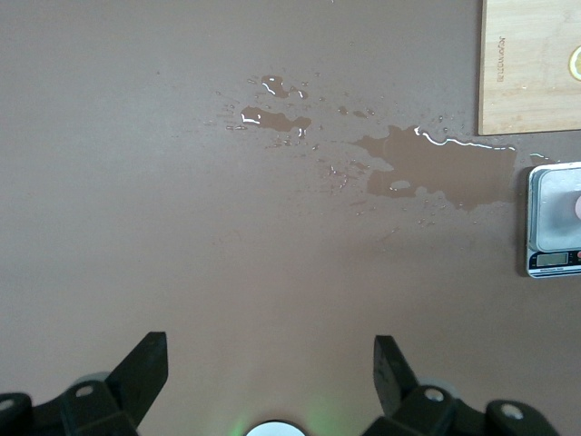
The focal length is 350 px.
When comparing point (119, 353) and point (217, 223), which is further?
point (119, 353)

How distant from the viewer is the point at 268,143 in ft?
2.027

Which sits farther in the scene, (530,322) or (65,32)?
(530,322)

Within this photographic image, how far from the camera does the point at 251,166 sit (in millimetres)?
626

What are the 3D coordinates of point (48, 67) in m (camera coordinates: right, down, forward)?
(-0.418, -0.264, 0.596)

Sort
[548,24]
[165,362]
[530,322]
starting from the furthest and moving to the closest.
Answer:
[530,322] > [548,24] > [165,362]

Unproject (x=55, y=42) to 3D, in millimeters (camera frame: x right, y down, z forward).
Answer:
(-401, -303, 588)

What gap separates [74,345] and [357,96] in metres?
0.720

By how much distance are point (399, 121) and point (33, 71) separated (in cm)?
63.5

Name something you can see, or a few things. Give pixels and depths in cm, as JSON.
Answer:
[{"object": "scale", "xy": [548, 213], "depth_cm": 59.8}]

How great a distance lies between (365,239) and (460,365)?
32.7 cm

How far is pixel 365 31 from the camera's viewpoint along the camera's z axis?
580 mm

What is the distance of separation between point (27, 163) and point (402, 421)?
755mm

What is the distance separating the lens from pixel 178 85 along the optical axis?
1.970 ft

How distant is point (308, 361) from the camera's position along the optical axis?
69.7 cm

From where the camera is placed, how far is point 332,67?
0.592m

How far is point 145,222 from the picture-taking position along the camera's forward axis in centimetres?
64.7

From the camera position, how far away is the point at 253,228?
64.7cm
